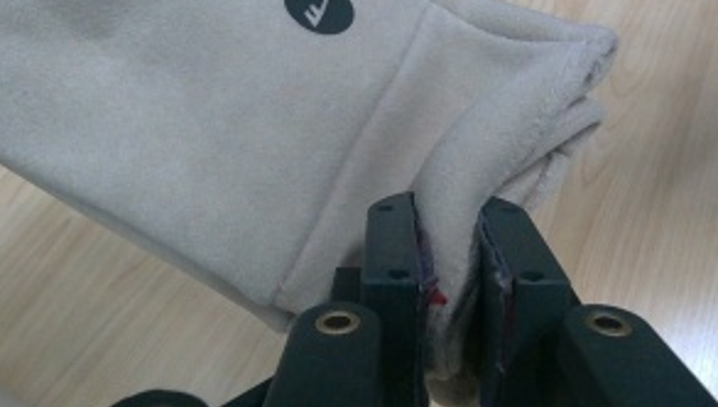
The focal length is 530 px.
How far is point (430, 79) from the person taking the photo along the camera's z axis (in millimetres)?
146

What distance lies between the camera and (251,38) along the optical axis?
14.6 cm

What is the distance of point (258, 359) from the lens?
277 millimetres

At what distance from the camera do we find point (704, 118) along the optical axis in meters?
0.316

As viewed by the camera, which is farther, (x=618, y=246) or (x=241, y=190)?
(x=618, y=246)

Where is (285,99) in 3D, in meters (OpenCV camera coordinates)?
(-0.019, -0.027, 0.142)

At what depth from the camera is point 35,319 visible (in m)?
0.309

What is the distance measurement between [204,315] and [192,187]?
17.9 cm

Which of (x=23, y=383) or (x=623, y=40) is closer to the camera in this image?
(x=23, y=383)

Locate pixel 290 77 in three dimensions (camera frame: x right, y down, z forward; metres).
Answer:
(-0.018, -0.033, 0.144)

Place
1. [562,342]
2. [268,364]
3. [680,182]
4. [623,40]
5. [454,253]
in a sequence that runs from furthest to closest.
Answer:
[623,40]
[680,182]
[268,364]
[454,253]
[562,342]

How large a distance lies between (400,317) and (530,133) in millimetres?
57

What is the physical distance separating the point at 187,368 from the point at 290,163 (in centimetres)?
18.7

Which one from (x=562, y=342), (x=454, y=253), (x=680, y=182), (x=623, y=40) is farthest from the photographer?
(x=623, y=40)

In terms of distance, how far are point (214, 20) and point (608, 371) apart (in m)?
0.128

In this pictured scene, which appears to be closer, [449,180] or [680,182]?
[449,180]

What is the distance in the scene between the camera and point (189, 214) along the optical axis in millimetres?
133

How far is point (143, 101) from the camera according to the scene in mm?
138

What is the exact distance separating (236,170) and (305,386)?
0.084 meters

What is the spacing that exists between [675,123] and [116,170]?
1.038ft

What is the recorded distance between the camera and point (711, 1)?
14.44 inches

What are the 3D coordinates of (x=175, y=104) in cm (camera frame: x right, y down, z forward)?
(-4.6, -2.5, 13.9)

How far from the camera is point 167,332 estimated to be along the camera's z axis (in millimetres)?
293
